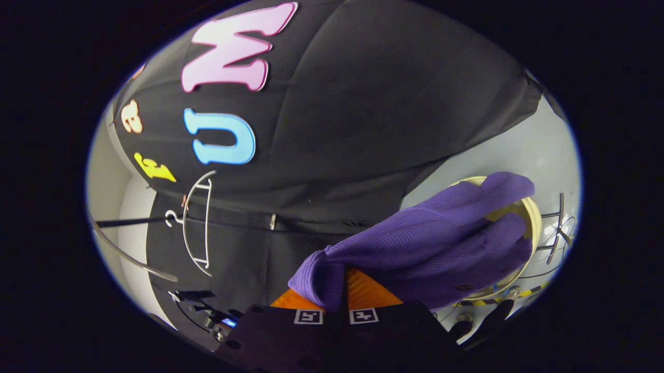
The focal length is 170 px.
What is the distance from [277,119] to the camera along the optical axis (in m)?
0.444

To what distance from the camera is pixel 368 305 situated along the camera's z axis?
0.074 metres

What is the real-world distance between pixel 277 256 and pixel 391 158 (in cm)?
92.5

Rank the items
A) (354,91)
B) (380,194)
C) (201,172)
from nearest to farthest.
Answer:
(354,91) < (201,172) < (380,194)

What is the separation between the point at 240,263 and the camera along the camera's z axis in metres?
0.878

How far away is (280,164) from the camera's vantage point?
2.112ft

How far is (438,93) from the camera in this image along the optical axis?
346 mm

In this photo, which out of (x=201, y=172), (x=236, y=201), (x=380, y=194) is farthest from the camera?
(x=380, y=194)

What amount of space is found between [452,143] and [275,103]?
72.9 cm

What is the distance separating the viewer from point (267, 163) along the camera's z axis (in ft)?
2.063

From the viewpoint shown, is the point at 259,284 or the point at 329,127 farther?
the point at 259,284

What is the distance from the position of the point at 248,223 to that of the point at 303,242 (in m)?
0.380

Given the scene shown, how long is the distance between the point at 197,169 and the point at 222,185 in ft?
0.553

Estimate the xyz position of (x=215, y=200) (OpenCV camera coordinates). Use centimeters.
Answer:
(-69.3, 6.7, 81.0)

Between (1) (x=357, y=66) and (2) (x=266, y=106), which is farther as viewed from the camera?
(2) (x=266, y=106)

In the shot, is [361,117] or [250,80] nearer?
[250,80]

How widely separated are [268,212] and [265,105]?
72.7 cm

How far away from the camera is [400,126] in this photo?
0.502m

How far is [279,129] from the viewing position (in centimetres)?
48.4

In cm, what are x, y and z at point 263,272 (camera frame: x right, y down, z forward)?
(-44.6, 60.9, 89.6)

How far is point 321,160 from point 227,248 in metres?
0.890

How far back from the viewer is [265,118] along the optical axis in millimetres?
431

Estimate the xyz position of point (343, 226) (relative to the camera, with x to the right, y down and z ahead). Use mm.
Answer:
(81, 278, 1122)
